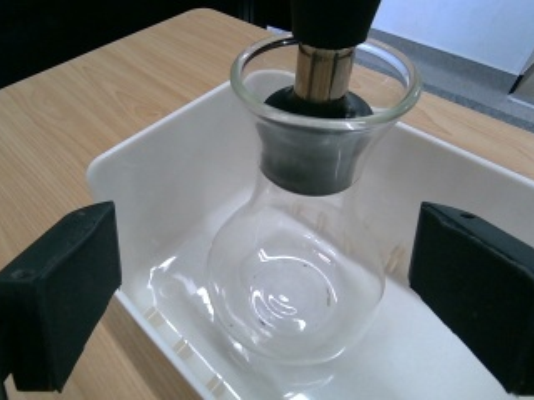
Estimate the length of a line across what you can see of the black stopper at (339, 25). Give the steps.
Physical size ≈ 1.9 cm
Edges: (292, 25), (371, 25)
Size in pixels = 371 - 292 = 79 px
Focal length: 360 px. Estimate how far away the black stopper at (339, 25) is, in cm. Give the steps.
Depth = focal length × physical size / size in pixels = 360 × 1.9 / 79 = 8.7 cm
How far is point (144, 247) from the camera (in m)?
0.214
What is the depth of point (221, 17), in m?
0.485
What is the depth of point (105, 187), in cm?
17.3
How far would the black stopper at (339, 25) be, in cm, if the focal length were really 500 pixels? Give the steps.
Depth = focal length × physical size / size in pixels = 500 × 1.9 / 79 = 12.0 cm
